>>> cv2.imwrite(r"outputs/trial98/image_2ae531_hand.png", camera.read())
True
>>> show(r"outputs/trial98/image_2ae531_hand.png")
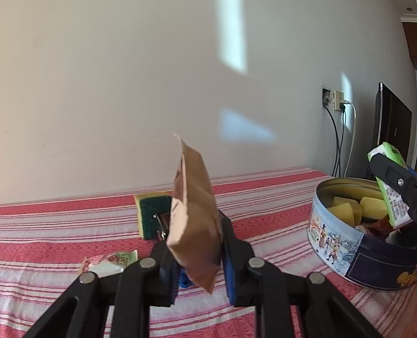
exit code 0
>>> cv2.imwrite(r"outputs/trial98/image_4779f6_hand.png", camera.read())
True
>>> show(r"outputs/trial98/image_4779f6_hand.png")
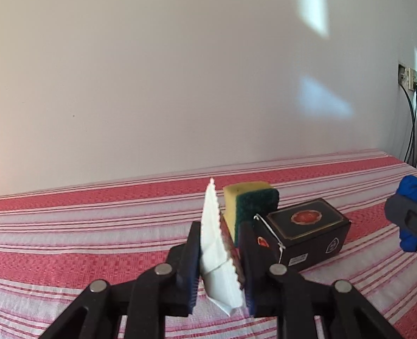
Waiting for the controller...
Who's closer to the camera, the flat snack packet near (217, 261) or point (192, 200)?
The flat snack packet near (217, 261) is closer.

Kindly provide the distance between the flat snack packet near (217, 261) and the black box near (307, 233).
Around 117 millimeters.

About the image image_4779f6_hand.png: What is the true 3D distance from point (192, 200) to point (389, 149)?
approx 696 millimeters

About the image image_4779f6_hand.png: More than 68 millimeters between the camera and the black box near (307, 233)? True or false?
true

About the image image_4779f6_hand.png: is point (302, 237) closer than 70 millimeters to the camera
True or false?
false

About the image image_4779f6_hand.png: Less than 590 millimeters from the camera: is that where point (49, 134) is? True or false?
true

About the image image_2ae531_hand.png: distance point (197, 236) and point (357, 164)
roughly 1135 millimeters

